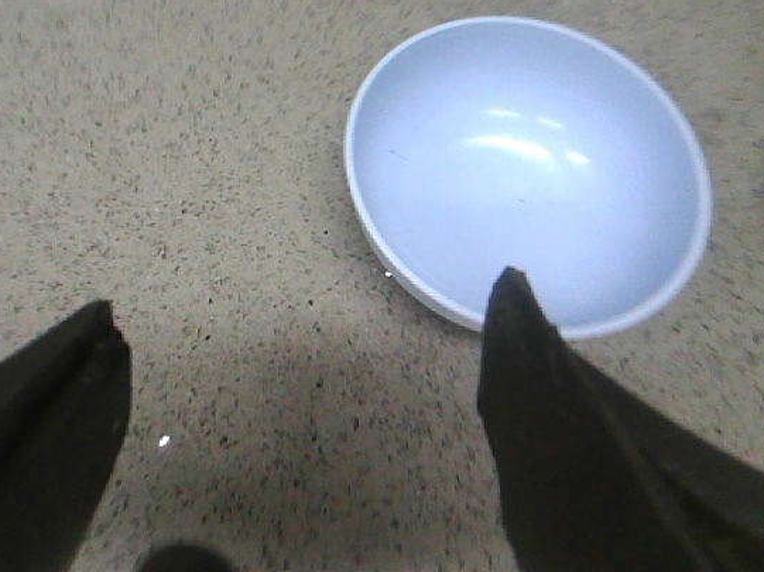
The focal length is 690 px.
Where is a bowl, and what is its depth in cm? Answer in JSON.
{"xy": [510, 141], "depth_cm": 31.0}
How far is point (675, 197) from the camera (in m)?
0.263
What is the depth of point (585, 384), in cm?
8.6
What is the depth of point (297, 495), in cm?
25.1
